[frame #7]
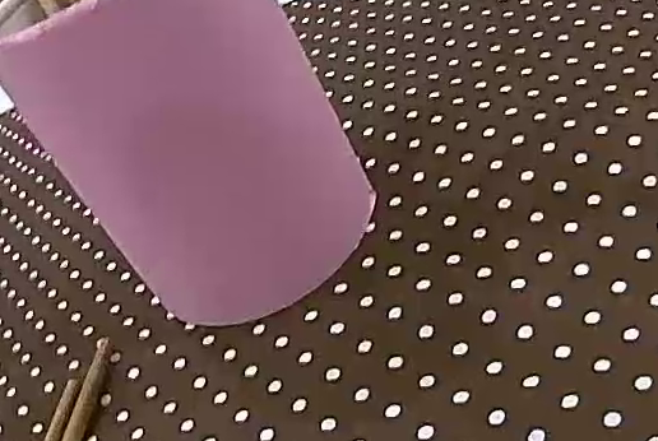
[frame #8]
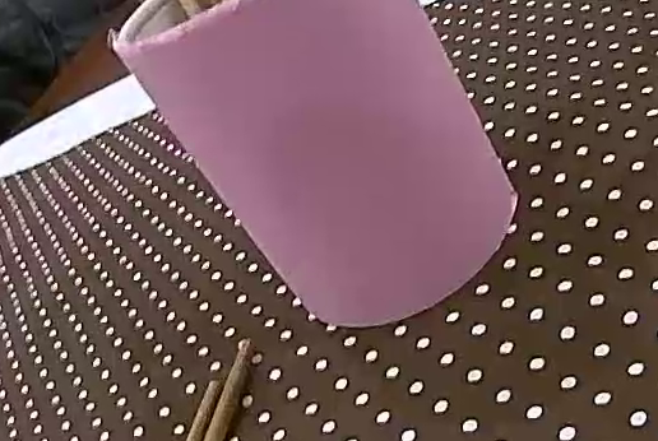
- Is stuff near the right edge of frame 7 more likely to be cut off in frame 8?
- yes
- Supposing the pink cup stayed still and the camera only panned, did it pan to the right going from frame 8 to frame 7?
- yes
